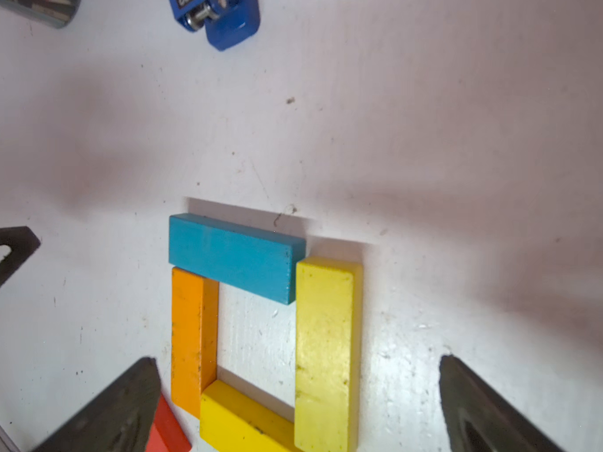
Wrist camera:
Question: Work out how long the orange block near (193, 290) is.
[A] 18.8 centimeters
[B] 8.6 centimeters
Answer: B

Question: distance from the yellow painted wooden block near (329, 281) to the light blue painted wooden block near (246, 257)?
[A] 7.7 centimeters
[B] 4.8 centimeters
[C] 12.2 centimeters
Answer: B

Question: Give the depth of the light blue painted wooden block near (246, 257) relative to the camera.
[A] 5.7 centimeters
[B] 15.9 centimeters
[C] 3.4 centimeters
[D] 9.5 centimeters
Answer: B

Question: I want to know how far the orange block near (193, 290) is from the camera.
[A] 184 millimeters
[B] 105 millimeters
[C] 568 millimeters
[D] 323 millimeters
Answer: A

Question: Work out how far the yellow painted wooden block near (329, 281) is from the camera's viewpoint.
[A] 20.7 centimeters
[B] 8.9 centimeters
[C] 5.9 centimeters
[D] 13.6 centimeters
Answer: D

